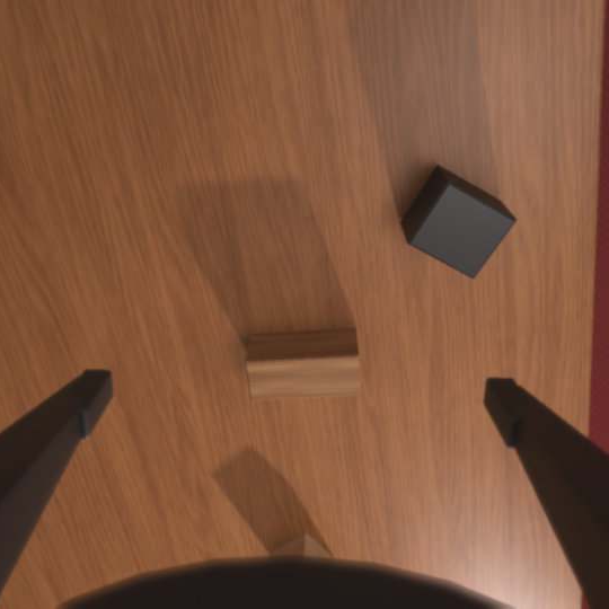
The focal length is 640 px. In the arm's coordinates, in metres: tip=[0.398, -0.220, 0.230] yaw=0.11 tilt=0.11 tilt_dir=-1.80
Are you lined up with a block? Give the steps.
Block: at (456, 222)
Going straight down, the gripper lands at: (318, 142)
Gap right in the image ~ 0.080 m
Gap up in the image ~ -0.034 m
Image right, in the arm's axes = (cos(yaw), sin(yaw)) = (cos(0.11), sin(0.11)) = (0.994, 0.110)
Image up, in the arm's axes = (-sin(yaw), cos(yaw)) = (-0.110, 0.994)
Move = gap right * image right + gap up * image up = 0.080 * (0.994, 0.110) + (-0.034) * (-0.110, 0.994) = (0.083, -0.025) m
Goal = tip + move = (0.398, -0.220) + (0.083, -0.025) = (0.481, -0.245) m
Distance to move = sqrt(0.083**2 + (-0.025)**2) = 0.087 m
Lined up (within 0.02 m)? 0.087 >= 0.02, so no
